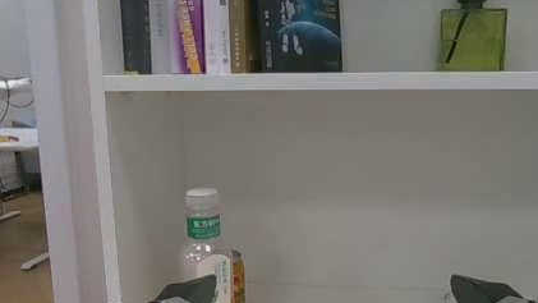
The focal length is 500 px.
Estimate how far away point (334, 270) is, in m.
0.832
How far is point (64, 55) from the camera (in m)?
0.831
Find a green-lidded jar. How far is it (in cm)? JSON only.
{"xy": [473, 28], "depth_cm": 70.3}
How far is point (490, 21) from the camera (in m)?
0.696
